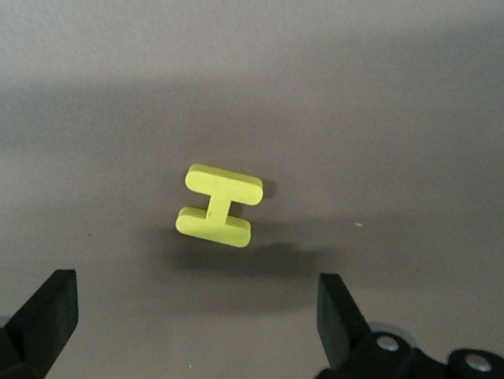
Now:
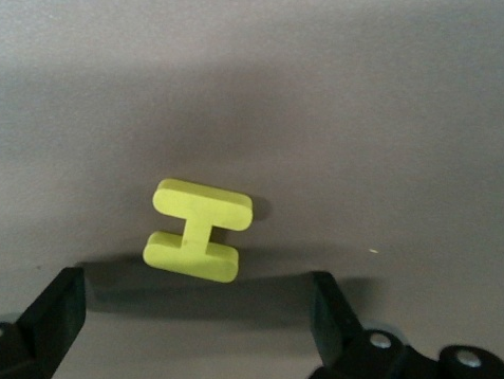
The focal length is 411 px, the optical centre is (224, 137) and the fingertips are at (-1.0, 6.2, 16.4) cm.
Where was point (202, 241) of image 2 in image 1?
[223, 213]
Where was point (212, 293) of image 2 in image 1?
[230, 255]
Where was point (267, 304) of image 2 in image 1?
[274, 265]
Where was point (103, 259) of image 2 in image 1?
[143, 228]
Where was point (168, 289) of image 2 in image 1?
[194, 251]
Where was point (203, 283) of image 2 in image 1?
[222, 247]
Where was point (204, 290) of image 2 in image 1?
[223, 252]
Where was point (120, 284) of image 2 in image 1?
[156, 248]
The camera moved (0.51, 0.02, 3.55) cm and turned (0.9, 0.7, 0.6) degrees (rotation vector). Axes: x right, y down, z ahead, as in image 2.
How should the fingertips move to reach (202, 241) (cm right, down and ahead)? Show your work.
In image 1: (223, 213)
Lens distortion: small
Without the rotation = (223, 213) rotated by (-0.9, -0.7, -0.6) degrees = (219, 220)
Shift in y = 220 − 241 = -21 px
Pixels from centre = 220 − 137 = 83 px
Depth = (focal length × move down − pixels from centre × move ahead) / shift = (411 × 0.02 − 83 × 3.55) / (-21) = (8.22 − 294.65) / (-21) = -286.43 / (-21) = 13.6 cm
Right of the camera = (x − centre x) × depth / focal length = (202 − 224) × 13.6 / 411 = -0.7 cm
Down from the camera = (y − centre y) × depth / focal length = (241 − 137) × 13.6 / 411 = 3.4 cm
Offset = (right, down, depth) − fingertips = (-0.7, 3.4, 13.6) − (-1.0, 6.2, 16.4) = (0.3, -2.8, -2.8) cm
Is that point where the fingertips would close? no
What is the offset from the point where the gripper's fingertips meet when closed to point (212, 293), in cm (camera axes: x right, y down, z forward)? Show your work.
In image 1: (230, 255)
Lens distortion: small
Without the rotation = (230, 255) rotated by (-0.9, -0.7, -0.6) degrees = (226, 262)
Shift in y = 262 − 293 = -31 px
Pixels from centre = 262 − 137 = 125 px
Depth = (focal length × move down − pixels from centre × move ahead) / shift = (411 × 0.02 − 125 × 3.55) / (-31) = (8.22 − 443.75) / (-31) = -435.53 / (-31) = 14.0 cm
Right of the camera = (x − centre x) × depth / focal length = (212 − 224) × 14.0 / 411 = -0.4 cm
Down from the camera = (y − centre y) × depth / focal length = (293 − 137) × 14.0 / 411 = 5.3 cm
Offset = (right, down, depth) − fingertips = (-0.4, 5.3, 14.0) − (-1.0, 6.2, 16.4) = (0.6, -0.9, -2.4) cm
Is that point where the fingertips would close? maybe
